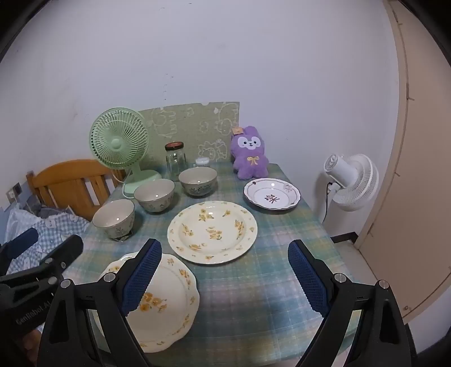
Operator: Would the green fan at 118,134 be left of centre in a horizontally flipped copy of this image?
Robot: No.
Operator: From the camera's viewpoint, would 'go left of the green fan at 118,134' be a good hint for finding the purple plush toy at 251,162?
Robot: No.
